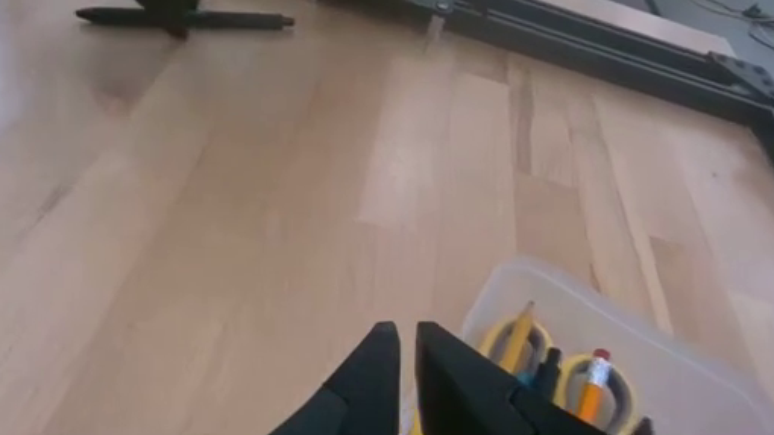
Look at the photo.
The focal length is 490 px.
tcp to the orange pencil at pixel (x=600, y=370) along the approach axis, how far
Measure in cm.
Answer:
Roughly 9.2 cm ahead of the tips.
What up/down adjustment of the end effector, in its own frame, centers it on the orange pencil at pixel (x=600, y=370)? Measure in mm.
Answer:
It's 63 mm down in the gripper's frame.
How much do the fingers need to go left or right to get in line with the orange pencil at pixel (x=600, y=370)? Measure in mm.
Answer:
Should be 94 mm to the right.
